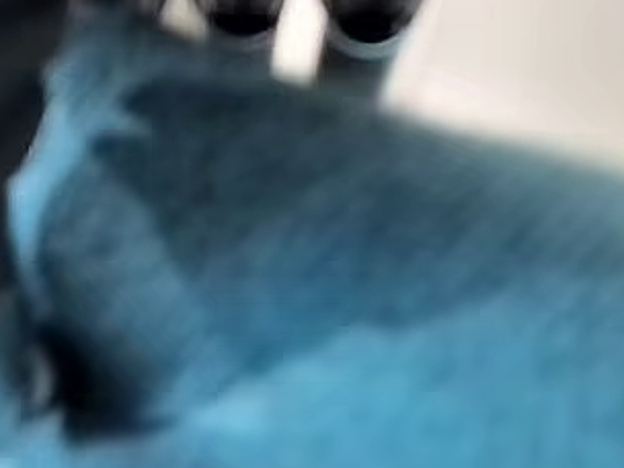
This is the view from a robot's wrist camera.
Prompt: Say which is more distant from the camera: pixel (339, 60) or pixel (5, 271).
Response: Pixel (339, 60).

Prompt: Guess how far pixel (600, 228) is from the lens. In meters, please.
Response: Around 0.096 m.

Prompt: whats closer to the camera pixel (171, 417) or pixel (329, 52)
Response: Pixel (171, 417).

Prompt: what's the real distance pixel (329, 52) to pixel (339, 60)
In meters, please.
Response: Around 0.002 m.

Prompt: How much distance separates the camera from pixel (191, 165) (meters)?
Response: Around 0.092 m.

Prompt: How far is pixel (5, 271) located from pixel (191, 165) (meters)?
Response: Around 0.031 m.

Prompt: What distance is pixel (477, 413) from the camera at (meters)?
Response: Around 0.087 m.

